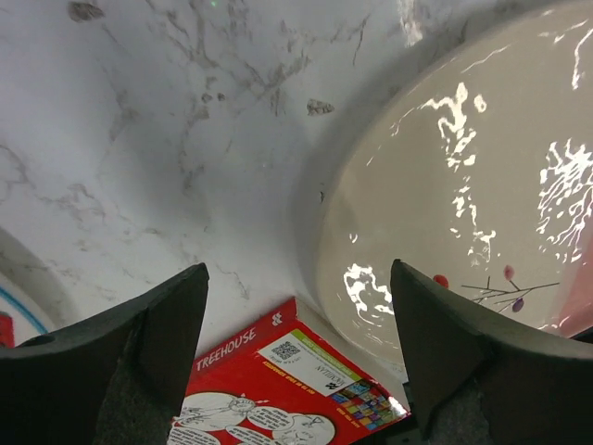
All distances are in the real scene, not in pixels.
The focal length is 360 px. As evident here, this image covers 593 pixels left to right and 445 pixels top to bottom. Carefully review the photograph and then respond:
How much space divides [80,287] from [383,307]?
0.164 m

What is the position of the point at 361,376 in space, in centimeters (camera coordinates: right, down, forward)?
(3.8, 9.5, 22.6)

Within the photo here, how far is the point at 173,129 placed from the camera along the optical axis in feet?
0.467

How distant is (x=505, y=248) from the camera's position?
0.650 ft

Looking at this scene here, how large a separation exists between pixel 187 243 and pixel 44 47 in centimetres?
9.3

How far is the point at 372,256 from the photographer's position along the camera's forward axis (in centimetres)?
19.2

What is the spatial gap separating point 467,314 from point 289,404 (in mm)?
181

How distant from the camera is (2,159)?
0.464 feet

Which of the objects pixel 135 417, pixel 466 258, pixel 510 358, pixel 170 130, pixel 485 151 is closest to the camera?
pixel 510 358

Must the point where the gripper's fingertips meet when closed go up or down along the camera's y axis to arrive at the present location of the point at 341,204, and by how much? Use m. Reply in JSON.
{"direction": "up", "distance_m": 0.028}

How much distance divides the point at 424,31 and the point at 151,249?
150mm

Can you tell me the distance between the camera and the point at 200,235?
0.173 m

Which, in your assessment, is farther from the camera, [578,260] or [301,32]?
[578,260]

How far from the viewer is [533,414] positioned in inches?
2.31

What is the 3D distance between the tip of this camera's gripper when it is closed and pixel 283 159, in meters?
0.047

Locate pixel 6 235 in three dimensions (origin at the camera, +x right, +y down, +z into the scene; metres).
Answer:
(-0.132, 0.005, 0.161)

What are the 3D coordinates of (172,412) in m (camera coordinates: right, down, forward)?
(-0.038, 0.055, 0.106)

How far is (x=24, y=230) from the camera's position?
0.160 m

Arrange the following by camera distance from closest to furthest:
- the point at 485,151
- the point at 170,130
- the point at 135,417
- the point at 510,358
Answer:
1. the point at 510,358
2. the point at 135,417
3. the point at 170,130
4. the point at 485,151

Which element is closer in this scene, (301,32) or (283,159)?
(301,32)

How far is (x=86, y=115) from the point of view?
0.445 feet

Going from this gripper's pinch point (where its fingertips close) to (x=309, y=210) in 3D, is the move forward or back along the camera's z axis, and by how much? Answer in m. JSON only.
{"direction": "forward", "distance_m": 0.022}

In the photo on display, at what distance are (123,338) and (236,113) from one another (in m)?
0.095

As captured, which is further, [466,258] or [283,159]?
[466,258]

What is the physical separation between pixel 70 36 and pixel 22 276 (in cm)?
11.9

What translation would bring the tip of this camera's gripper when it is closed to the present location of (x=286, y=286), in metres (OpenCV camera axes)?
(-0.006, 0.015, 0.048)

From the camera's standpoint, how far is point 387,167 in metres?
0.163
